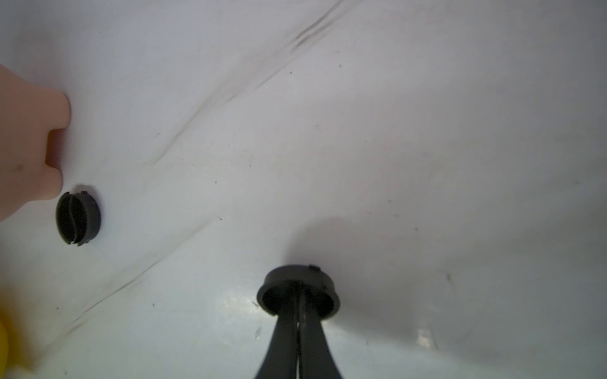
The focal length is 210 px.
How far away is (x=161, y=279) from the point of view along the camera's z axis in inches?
5.18

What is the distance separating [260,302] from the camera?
0.305 feet

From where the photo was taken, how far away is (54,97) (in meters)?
0.142

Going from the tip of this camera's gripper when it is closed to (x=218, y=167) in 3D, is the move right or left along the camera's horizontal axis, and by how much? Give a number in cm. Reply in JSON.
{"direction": "left", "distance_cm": 4.3}

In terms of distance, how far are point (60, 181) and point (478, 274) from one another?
256 millimetres

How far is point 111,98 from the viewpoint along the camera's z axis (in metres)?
0.138

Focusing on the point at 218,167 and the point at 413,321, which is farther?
the point at 218,167

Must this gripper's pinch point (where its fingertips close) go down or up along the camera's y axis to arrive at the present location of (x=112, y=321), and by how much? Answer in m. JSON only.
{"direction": "down", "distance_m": 0.039}

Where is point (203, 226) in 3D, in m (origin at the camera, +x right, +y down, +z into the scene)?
(-0.053, 0.024, 0.121)

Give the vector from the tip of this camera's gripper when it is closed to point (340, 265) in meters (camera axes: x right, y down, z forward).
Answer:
(0.021, -0.013, 0.006)

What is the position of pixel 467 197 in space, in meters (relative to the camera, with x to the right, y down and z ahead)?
(0.069, 0.006, 0.086)

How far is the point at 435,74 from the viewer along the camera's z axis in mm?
87

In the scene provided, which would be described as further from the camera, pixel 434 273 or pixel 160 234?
pixel 160 234

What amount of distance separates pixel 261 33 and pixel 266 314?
13.6cm

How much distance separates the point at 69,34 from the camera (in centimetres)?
14.6

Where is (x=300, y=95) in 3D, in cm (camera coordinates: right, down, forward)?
(0.2, -3.9, 10.3)

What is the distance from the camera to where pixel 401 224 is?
9.3 centimetres

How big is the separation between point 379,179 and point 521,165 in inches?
2.01

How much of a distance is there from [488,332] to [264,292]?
0.303 ft

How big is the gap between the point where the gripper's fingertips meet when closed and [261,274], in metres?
0.026

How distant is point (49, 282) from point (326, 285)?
0.220 m

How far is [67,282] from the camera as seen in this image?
0.517 ft

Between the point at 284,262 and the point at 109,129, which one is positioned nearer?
the point at 284,262

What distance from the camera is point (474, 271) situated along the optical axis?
86mm
